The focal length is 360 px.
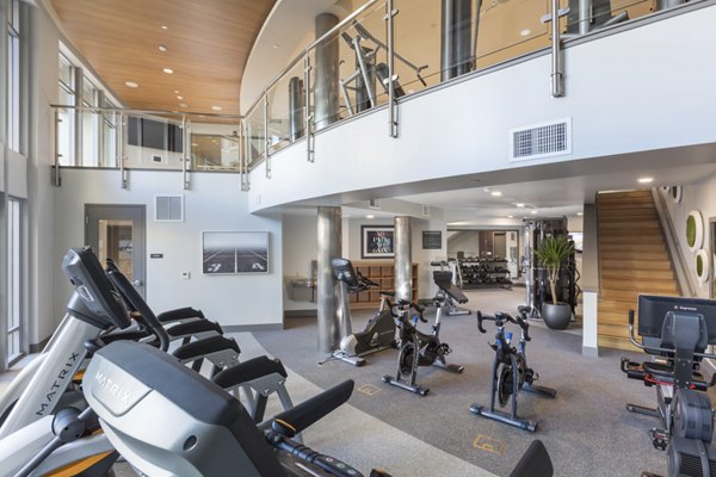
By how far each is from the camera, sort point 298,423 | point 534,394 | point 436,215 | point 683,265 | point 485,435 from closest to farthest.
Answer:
point 298,423 < point 485,435 < point 534,394 < point 683,265 < point 436,215

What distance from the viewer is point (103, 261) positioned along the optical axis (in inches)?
243

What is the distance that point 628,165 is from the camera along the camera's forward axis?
2.36 m

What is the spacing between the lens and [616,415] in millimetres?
3436

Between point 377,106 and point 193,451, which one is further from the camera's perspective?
point 377,106

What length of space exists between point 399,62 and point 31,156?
5.41m

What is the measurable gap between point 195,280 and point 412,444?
4861mm

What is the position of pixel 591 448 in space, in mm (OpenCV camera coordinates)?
(1844, 1665, 2873)

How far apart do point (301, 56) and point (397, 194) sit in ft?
7.11

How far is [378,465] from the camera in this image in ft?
8.68

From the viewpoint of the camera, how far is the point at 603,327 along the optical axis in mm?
5730

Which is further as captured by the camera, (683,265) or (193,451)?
(683,265)

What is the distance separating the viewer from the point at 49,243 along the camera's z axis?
5613 mm

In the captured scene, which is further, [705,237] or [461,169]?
[705,237]

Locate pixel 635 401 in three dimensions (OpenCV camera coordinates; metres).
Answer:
(2.87, 1.68, 3.76)

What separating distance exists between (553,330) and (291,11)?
6.93 m

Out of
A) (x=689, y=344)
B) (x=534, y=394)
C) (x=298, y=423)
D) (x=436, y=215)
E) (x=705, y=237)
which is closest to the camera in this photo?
(x=298, y=423)

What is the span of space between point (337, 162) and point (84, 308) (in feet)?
8.11

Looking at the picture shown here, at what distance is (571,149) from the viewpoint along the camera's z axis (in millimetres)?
2113

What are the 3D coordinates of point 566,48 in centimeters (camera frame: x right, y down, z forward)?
(122, -111, 212)

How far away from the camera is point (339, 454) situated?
2.79 m

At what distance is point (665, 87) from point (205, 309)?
6567 millimetres

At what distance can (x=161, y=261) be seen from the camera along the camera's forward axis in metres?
6.23
